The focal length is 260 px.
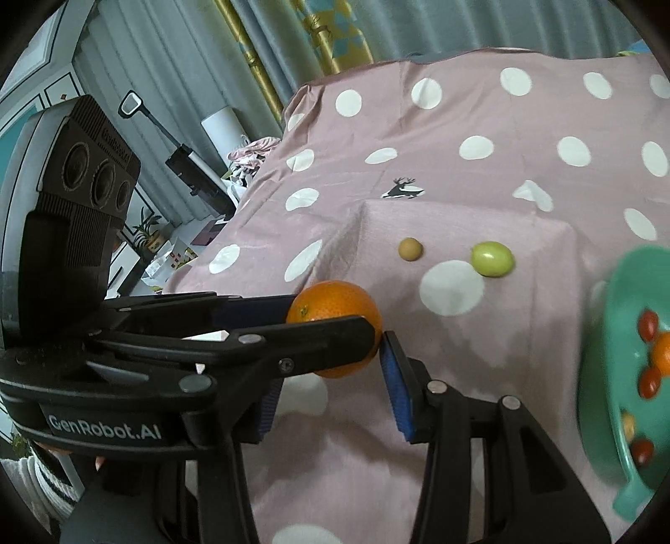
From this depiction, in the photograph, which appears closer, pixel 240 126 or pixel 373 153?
pixel 373 153

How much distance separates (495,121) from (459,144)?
9.5 centimetres

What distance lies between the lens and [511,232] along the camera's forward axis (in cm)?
23.3

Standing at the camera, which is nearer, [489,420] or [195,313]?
[489,420]

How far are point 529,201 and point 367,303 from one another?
0.881 ft

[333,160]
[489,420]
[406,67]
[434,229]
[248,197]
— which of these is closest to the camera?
[489,420]

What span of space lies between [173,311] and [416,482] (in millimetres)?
173

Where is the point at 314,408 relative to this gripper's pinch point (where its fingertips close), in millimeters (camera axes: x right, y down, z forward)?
(-21, 86, 80)

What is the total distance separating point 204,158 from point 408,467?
1.726 meters

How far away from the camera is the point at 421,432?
61mm

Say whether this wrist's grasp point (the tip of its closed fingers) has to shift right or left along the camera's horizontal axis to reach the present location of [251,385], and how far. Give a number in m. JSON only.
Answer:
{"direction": "left", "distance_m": 0.022}

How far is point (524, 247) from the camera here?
0.729 ft

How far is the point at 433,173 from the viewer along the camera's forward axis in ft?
1.286

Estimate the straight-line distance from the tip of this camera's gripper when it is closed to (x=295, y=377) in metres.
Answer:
0.136

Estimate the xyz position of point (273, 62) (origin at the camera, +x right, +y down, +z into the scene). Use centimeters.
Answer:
(-24.8, -82.6, 73.6)

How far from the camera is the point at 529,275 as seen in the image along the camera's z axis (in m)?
0.202

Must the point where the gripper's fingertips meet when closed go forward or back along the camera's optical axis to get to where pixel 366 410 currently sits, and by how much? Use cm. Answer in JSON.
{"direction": "forward", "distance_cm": 6.6}

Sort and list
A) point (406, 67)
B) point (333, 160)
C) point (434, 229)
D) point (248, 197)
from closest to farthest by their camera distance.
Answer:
1. point (434, 229)
2. point (406, 67)
3. point (333, 160)
4. point (248, 197)

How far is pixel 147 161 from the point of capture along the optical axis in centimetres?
155.4

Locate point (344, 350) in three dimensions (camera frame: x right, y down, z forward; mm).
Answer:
(3, 28, 89)

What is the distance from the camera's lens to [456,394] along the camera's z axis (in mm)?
69

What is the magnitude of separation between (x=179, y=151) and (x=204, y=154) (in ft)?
0.925

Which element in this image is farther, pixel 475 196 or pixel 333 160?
pixel 333 160

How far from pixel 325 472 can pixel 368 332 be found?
13.6 centimetres

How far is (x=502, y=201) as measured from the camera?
0.267m

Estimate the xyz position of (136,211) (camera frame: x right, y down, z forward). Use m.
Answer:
(-1.861, -0.571, 1.799)

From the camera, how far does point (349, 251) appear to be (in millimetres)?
319
